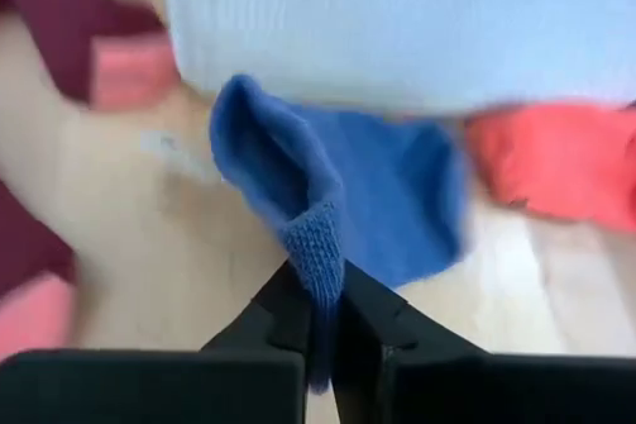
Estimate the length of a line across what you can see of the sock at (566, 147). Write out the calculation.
Actual size ≈ 6.1 cm
Endpoints: (566, 103), (566, 218)
Size in pixels = 218 - 103 = 115 px
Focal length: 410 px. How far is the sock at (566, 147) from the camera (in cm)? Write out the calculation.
Distance from the camera = focal length × actual size / size in pixels = 410 × 6.1 / 115 = 21.7 cm
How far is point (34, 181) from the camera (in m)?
0.172
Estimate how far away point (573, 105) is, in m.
0.214
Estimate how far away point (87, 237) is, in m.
0.168
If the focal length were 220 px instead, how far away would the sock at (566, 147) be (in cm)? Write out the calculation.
Distance from the camera = focal length × actual size / size in pixels = 220 × 6.1 / 115 = 11.7 cm
